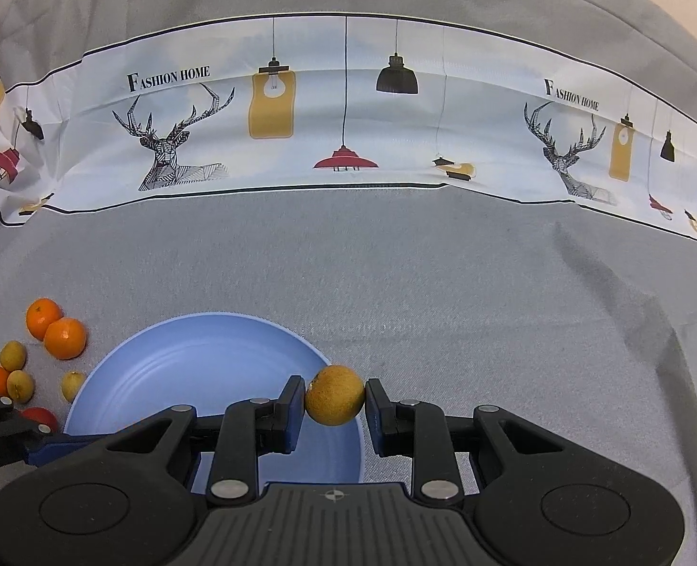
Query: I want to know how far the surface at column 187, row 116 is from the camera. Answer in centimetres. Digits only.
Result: 44.1
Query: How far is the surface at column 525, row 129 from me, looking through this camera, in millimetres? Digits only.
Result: 483
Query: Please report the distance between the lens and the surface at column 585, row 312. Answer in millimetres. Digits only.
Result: 302
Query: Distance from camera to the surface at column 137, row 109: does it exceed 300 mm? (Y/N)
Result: Y
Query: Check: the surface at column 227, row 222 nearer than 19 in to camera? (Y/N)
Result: Y
